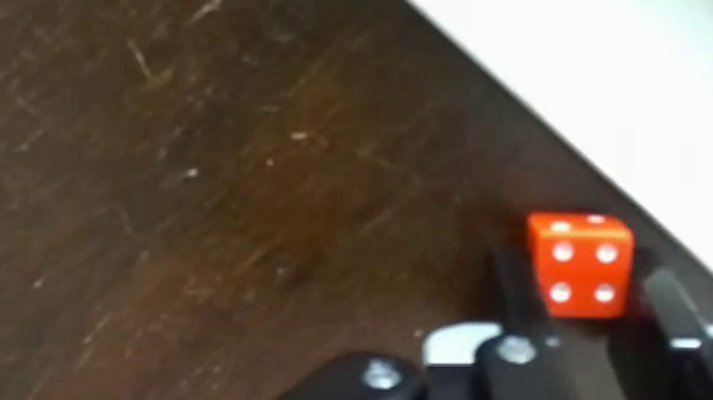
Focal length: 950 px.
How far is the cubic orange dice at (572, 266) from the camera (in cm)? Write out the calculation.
Real size ≈ 1.7 cm
Edges: (531, 266), (633, 266)
Size in pixels = 633 - 531 = 102 px
Depth = focal length × real size / size in pixels = 950 × 1.7 / 102 = 15.8 cm
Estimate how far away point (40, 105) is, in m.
0.155
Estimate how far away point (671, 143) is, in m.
0.167
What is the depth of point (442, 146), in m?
0.165
